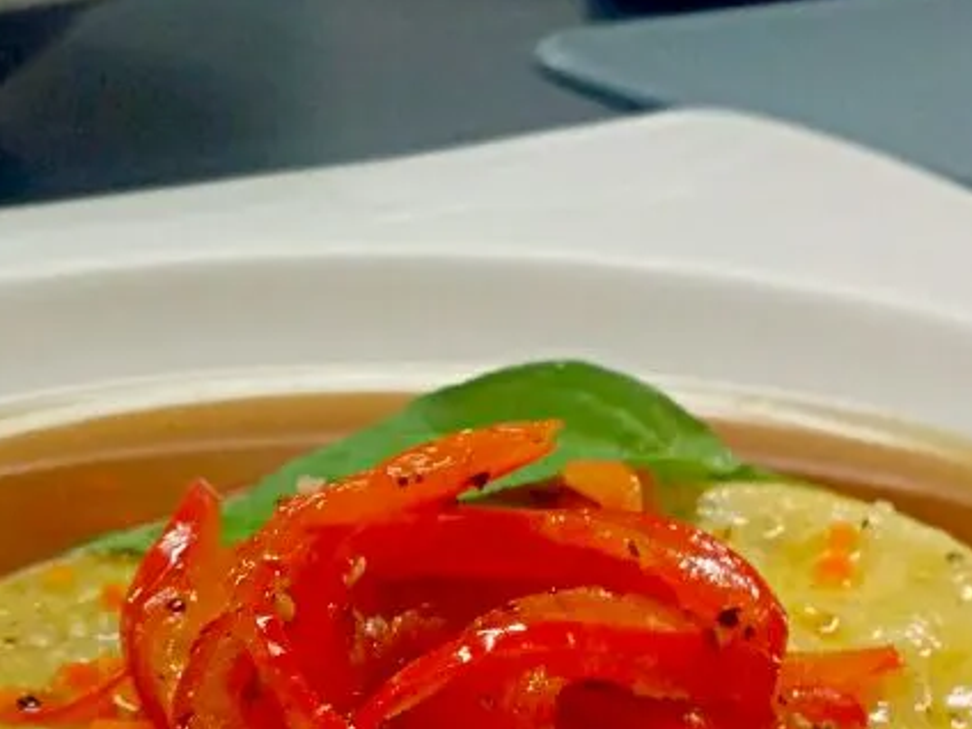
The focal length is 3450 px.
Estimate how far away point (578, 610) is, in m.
0.275
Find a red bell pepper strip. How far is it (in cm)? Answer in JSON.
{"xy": [594, 565], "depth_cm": 27.9}
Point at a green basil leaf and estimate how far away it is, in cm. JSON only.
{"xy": [505, 397], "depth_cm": 29.7}
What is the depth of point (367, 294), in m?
0.392
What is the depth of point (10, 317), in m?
0.380
